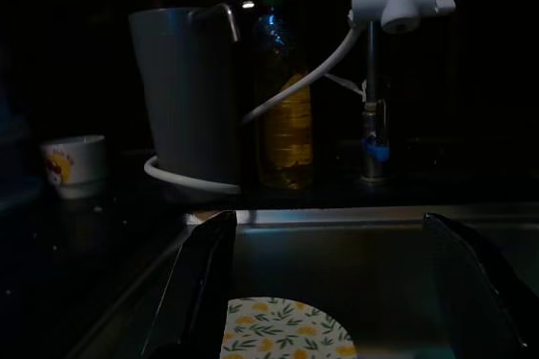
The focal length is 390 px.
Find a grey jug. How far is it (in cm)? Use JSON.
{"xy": [181, 44], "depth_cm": 45.3}
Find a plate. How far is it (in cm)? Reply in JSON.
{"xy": [288, 352], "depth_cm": 36.5}
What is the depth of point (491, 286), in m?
0.075
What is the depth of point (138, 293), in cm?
38.3
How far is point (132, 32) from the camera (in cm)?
47.9
